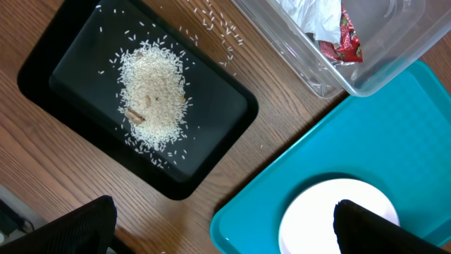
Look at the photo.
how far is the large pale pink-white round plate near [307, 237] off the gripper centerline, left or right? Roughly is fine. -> From here, 13 cm to the right.
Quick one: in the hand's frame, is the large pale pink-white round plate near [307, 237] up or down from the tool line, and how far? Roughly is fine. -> Go 25 cm down.
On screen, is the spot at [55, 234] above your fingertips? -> Nope.
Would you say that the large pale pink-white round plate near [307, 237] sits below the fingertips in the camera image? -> Yep.
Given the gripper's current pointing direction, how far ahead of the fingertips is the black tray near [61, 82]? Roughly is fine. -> That'd be 25 cm.
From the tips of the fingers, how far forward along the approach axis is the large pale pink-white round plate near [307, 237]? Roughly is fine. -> About 18 cm.
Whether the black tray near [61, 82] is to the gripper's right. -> Nope
